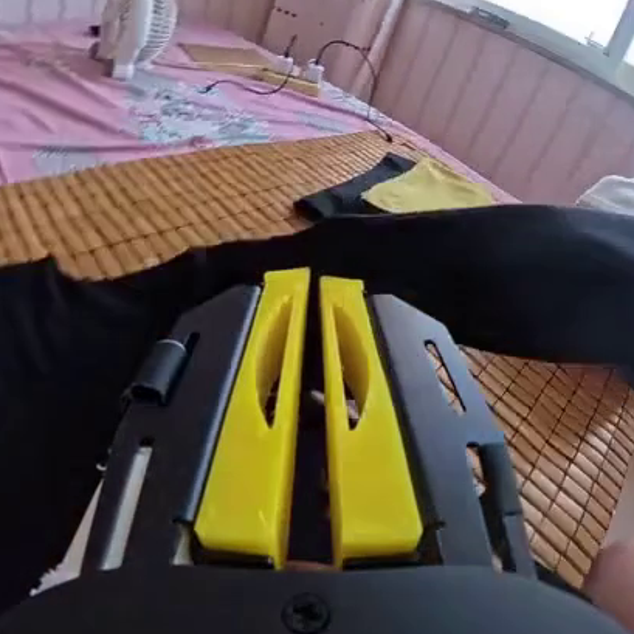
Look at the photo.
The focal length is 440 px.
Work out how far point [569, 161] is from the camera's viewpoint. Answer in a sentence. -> That's 1509 millimetres.
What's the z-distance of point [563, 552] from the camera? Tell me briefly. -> Maybe 431 millimetres.
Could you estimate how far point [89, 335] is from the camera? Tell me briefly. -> Roughly 463 millimetres from the viewpoint.
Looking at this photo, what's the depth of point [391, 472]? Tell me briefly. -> About 73 millimetres from the camera.
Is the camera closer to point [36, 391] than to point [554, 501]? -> Yes.
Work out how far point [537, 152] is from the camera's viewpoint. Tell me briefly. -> 1582 millimetres.
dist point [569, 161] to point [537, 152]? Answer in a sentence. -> My estimate is 143 millimetres.
